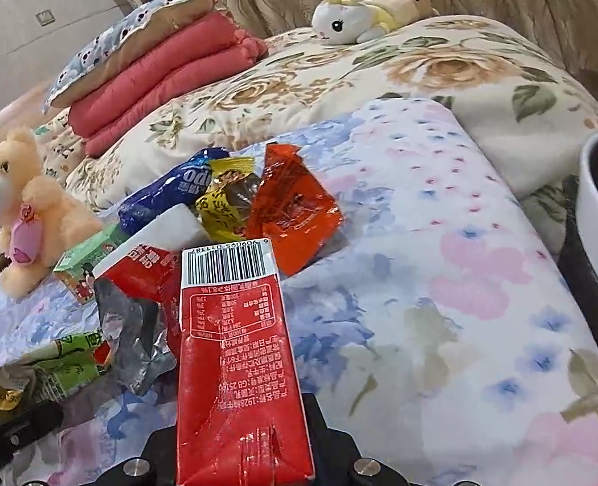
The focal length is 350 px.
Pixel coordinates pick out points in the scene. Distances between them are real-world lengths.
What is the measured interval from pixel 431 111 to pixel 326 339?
28.3 cm

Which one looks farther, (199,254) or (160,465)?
(199,254)

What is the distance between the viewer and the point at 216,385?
3.25 inches

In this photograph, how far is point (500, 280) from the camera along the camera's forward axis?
0.15 m

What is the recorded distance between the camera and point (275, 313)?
3.93 inches

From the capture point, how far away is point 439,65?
15.28 inches

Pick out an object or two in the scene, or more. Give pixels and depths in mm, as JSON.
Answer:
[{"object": "red carton", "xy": [234, 370], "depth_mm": 86}, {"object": "pouch", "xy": [3, 396], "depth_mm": 146}]

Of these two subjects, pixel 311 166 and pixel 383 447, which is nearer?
pixel 383 447

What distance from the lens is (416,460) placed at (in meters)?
0.10

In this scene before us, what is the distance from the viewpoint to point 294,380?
83mm

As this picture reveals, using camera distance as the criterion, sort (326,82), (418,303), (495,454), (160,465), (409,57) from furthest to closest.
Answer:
1. (326,82)
2. (409,57)
3. (418,303)
4. (495,454)
5. (160,465)

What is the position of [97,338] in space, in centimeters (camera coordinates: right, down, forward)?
(-12.4, 5.5, 18.5)

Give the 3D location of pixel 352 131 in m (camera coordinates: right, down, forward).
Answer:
(0.057, -0.116, 0.348)

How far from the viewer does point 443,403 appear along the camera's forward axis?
0.377ft

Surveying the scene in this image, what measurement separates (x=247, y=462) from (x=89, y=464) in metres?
0.14

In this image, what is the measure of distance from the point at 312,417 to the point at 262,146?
13.98 inches

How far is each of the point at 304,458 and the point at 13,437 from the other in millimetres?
162

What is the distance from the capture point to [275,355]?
89mm
